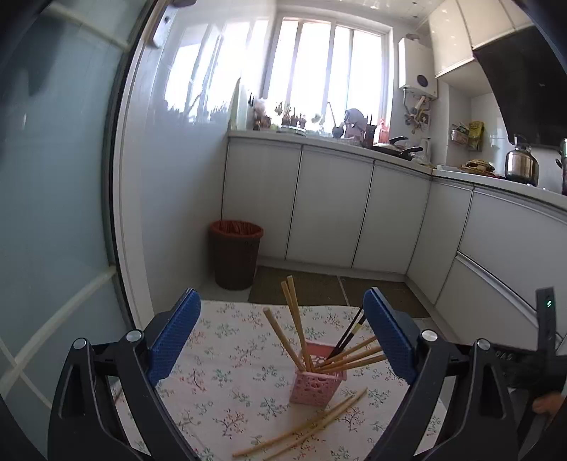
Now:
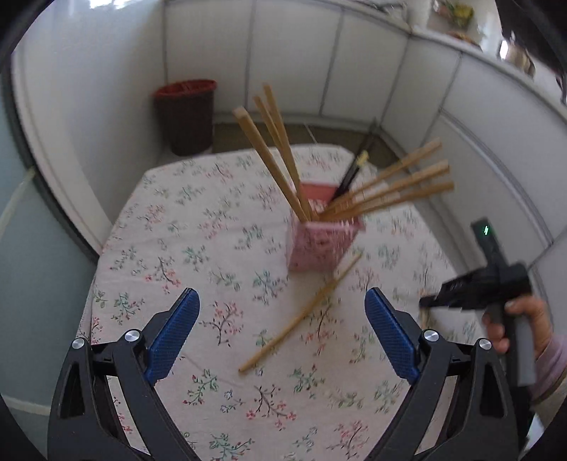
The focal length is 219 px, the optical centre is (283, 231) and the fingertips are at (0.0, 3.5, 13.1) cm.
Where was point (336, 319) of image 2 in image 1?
[319, 439]
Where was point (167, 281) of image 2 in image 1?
[196, 385]
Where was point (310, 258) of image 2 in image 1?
[307, 395]
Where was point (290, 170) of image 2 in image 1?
[299, 335]
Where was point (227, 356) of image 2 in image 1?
[227, 444]
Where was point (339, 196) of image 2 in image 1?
[335, 354]
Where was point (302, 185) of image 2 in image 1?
[307, 345]
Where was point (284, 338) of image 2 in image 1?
[273, 444]
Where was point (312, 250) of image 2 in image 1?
[308, 390]
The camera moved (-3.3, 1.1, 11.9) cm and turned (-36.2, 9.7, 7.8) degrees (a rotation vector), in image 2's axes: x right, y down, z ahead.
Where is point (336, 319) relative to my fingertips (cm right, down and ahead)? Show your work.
In image 1: (319, 439)
Lens distortion: too large to triangulate
Estimated depth ≈ 26.0 cm
Right of the camera ≈ 6.8 cm
Down from the camera ≈ 11.3 cm
From the fingertips = (right, down, depth) - fingertips = (6.8, 11.3, 26.0) - (0.0, 3.5, 13.1) = (6.8, 7.8, 12.9) cm
Between the fingers? no
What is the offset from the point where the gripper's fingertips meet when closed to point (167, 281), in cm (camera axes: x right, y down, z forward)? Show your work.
In image 1: (196, 385)
Lens distortion: too large to triangulate
Estimated depth ≈ 25.9 cm
Right of the camera ≈ -15.6 cm
Down from the camera ≈ 6.6 cm
From the fingertips = (right, down, depth) - fingertips = (-15.6, 6.6, 25.9) - (0.0, 3.5, 13.1) = (-15.6, 3.1, 12.8) cm
Between the fingers? no
